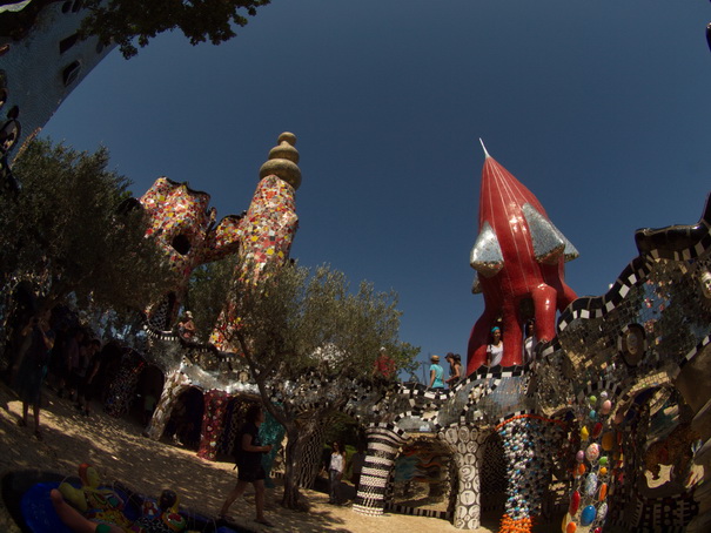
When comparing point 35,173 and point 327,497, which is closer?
point 35,173

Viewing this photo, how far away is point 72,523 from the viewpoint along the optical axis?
9.33 feet

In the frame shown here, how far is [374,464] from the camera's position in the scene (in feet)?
28.2

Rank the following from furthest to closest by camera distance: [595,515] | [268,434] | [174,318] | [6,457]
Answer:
1. [174,318]
2. [268,434]
3. [595,515]
4. [6,457]

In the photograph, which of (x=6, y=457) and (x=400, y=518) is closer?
(x=6, y=457)

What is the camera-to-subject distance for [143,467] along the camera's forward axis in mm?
7242

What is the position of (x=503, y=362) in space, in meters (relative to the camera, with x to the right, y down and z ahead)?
(3.19, 2.06, 10.18)

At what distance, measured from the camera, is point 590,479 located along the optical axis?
17.5 feet

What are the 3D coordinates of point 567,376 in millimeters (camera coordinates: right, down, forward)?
(2917, 1515, 6512)

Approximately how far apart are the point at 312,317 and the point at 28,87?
5.38 m

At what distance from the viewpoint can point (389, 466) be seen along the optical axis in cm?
875

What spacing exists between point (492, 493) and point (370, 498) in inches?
127

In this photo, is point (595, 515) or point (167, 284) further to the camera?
point (167, 284)

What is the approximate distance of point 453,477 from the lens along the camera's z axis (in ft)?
31.7

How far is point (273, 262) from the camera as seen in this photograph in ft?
40.7

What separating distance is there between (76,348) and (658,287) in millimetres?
9214

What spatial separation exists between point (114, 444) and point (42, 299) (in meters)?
2.91

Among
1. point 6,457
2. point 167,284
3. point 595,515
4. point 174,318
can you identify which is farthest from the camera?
point 174,318

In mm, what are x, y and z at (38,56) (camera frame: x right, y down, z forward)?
(-4412, -2917, 6566)

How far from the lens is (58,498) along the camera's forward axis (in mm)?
2830

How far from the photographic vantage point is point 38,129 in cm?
738

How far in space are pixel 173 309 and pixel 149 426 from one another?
3868 mm

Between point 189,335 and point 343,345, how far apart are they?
574cm
